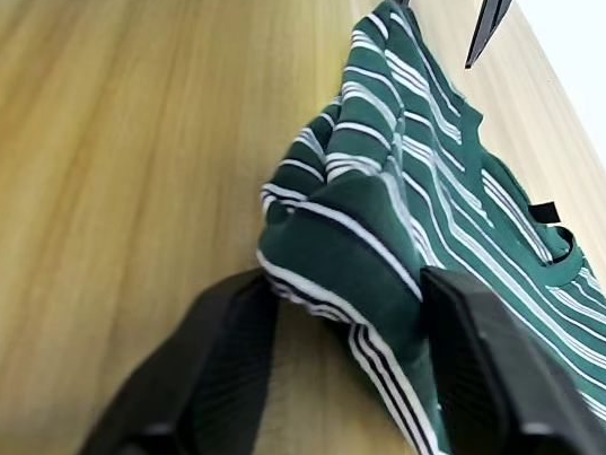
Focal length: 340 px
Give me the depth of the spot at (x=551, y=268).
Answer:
About 21.8 cm
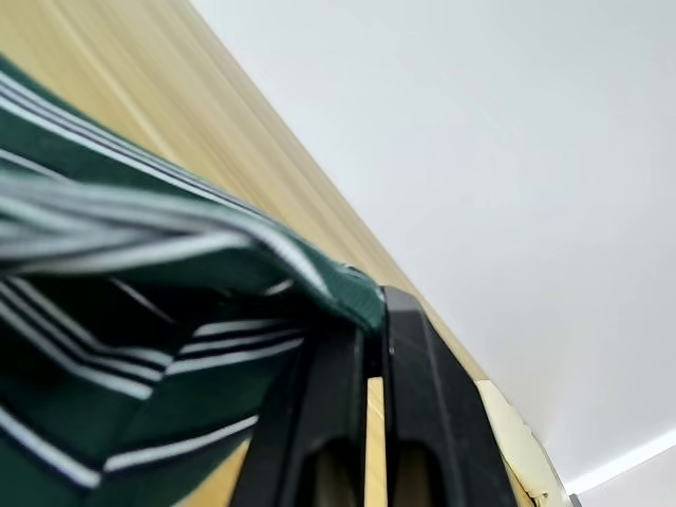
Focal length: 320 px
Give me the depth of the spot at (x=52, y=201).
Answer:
About 7.6 cm
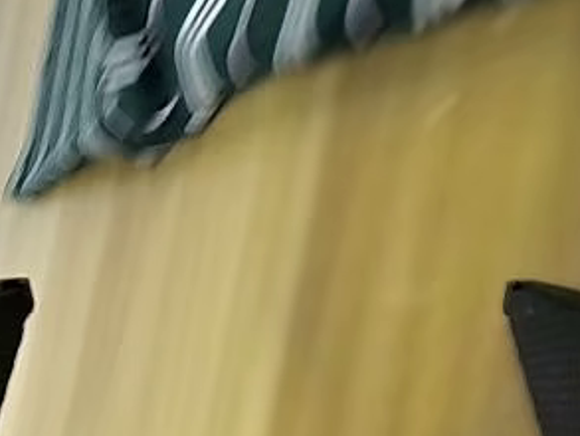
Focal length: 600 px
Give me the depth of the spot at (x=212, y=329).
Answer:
About 18.7 cm
